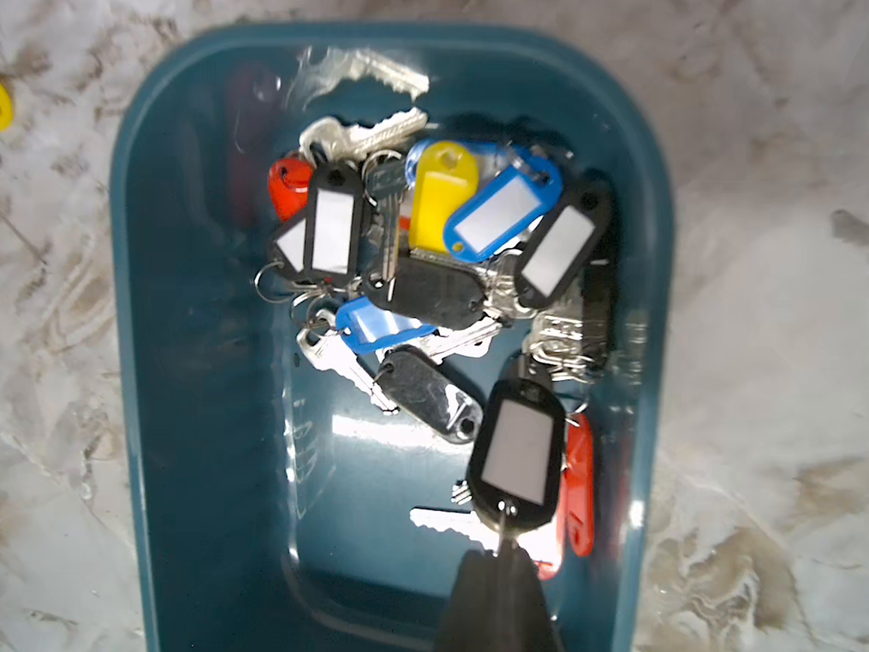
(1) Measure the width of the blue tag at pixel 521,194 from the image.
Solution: 2.1 cm
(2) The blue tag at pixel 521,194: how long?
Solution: 4.9 cm
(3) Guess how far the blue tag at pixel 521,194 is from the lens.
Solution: 17.9 cm
